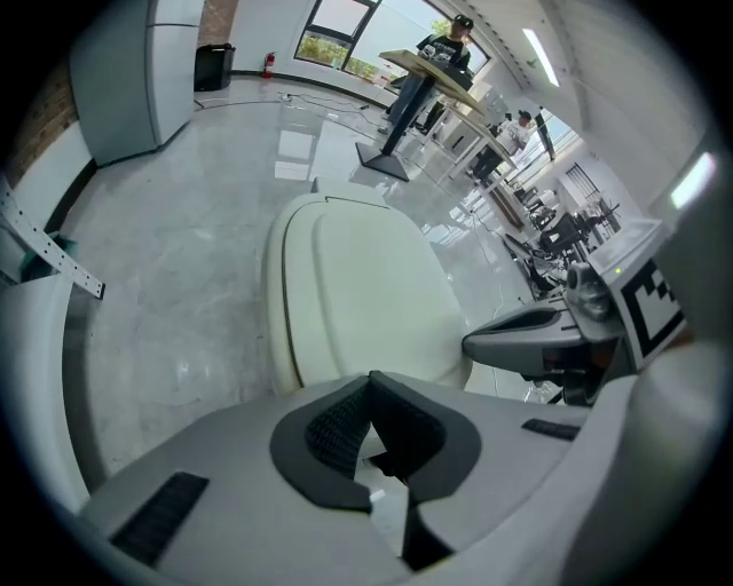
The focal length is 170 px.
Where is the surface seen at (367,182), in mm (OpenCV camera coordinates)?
(-10, -653, 939)

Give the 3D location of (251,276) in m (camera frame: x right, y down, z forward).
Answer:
(-0.370, -0.046, 0.484)

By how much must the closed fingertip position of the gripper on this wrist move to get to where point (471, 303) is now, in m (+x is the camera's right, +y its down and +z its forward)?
(0.591, 0.022, 0.814)

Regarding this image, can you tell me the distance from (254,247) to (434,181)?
1.715 meters

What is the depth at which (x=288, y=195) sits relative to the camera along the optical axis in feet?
2.145

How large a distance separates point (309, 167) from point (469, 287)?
114.8 centimetres

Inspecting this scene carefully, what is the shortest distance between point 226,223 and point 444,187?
6.173ft

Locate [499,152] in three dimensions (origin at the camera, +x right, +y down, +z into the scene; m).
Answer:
(1.689, -1.787, 1.541)

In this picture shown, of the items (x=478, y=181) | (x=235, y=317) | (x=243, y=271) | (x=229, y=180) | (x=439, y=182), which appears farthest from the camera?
(x=478, y=181)

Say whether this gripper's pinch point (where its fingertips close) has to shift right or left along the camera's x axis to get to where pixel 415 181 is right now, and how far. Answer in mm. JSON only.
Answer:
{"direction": "right", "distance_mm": 374}

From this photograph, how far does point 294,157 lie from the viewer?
0.774 m

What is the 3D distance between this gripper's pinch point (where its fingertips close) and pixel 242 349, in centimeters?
47.8

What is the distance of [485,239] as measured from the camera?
147.6 centimetres

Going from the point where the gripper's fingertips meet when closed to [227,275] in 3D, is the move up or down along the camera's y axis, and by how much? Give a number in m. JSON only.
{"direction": "up", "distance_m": 0.103}

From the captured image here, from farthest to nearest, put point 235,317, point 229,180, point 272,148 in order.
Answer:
point 272,148 → point 229,180 → point 235,317

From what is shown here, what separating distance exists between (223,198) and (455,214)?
158.9 centimetres

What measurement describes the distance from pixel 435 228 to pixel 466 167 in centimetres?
315.9

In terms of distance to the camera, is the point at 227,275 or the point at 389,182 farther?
the point at 389,182

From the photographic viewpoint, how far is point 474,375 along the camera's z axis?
0.717 meters

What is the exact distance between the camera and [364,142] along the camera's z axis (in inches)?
48.16

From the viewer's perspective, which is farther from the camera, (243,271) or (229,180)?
(229,180)

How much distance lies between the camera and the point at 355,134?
4.062ft

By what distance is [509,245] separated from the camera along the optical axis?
1.757 m

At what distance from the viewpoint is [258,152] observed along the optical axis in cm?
68.1

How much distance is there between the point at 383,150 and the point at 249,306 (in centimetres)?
136.1

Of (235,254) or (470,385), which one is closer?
(235,254)

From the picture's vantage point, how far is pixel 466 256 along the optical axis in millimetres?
1114
